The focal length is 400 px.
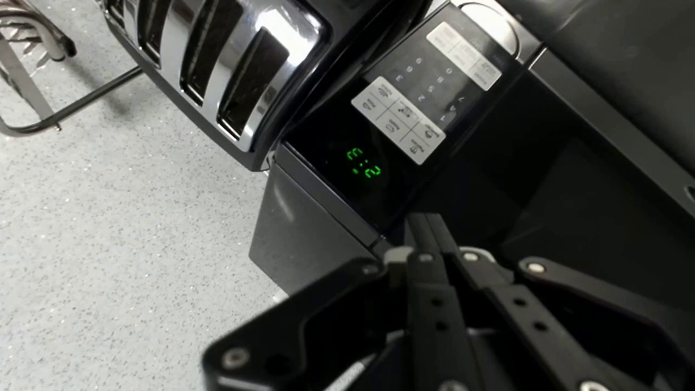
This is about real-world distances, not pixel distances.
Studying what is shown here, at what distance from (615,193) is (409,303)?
12.37 inches

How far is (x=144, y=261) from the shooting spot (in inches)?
26.07

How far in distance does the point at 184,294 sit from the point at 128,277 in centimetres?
9.1

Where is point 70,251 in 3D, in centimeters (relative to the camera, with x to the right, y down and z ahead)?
(-44.5, 8.8, 63.4)

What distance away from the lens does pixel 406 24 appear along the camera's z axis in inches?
14.88

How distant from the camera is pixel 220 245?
0.713 m

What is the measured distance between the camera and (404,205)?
270mm

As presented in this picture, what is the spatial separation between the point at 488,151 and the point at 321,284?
23.3 cm

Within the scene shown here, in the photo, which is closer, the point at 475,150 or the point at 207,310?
the point at 475,150

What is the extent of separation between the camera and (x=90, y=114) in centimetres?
71.7

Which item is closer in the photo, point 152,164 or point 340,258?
point 340,258

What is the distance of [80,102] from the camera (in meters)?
0.633

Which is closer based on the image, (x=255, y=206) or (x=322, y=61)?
(x=322, y=61)

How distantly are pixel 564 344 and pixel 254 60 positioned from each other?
0.343m

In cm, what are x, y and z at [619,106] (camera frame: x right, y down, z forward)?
(24.0, -8.0, 35.6)

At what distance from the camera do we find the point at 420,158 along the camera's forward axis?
0.930ft

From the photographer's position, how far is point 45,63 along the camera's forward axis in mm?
716

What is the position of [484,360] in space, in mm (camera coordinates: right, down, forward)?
(29, 36, 86)

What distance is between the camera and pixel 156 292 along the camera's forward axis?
2.140ft

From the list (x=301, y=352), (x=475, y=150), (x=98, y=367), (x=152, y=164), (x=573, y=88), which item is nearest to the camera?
(x=301, y=352)

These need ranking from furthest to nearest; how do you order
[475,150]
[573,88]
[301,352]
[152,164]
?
[152,164] → [573,88] → [475,150] → [301,352]

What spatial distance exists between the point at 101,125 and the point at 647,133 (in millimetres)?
801

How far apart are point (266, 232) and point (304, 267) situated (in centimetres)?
5.4
